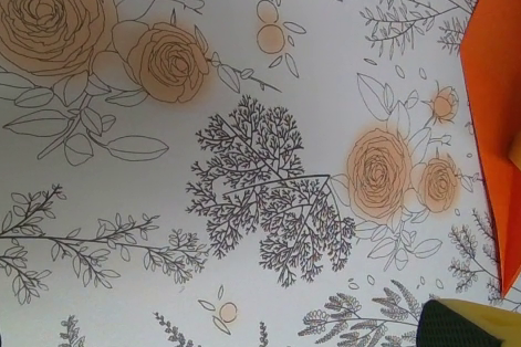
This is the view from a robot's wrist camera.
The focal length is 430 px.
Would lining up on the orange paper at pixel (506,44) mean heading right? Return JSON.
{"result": true}
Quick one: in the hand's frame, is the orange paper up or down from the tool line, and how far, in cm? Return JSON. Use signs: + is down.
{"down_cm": -3.0}
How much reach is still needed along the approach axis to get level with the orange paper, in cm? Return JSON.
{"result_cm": 16.4}
